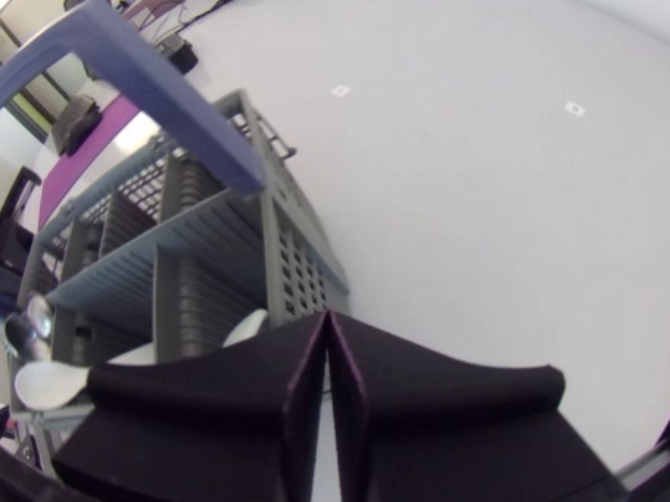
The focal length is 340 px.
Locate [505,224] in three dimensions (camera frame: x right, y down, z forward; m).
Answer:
(0.114, -0.016, 0.203)

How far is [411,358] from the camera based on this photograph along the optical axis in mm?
62

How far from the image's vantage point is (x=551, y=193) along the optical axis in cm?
19.9

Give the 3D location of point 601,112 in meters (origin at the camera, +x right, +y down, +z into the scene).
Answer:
(0.238, -0.118, 0.208)

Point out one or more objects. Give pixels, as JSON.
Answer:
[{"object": "basket wall", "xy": [301, 262]}]

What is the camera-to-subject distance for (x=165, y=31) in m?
0.79

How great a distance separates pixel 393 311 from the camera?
0.20 meters

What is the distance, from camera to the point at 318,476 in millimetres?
170

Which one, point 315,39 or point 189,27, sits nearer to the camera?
point 315,39

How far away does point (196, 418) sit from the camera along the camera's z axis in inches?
1.58

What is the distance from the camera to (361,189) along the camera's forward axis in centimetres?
25.5

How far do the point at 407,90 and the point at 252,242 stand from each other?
22.5 cm

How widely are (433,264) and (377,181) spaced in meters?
0.08

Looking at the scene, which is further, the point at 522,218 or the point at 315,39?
the point at 315,39

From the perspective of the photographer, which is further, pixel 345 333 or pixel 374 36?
pixel 374 36

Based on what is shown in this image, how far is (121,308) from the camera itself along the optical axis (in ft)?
0.62

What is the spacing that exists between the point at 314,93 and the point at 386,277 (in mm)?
228

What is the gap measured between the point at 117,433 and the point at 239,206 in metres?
0.12
